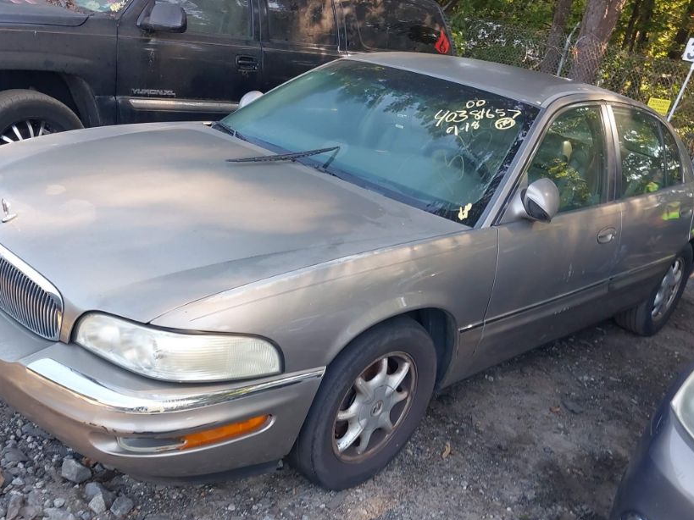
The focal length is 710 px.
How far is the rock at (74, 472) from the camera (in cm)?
260.7
